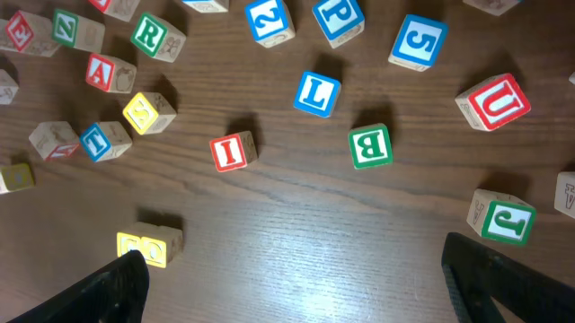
> Horizontally speaking, is the white blue-L cube at (268, 16) between the green-lettered cube at (370, 143) and the left edge of the image?
yes
> If you slide a sheet of paper up over the printed photo from its bottom edge, which of the blue-lettered cube at (420, 39) or the green-lettered cube at (370, 143) gets hidden first?
the green-lettered cube
> If the green-lettered cube at (370, 143) were nudged slightly to the right in the image, would the gap between it and the white blue-L cube at (268, 16) in the photo shrink?
no
> Starting a slow downward pan at the top of the picture, which would a viewer see before the other: the green-lettered cube at (370, 143) or the blue-lettered cube at (420, 39)?
the blue-lettered cube
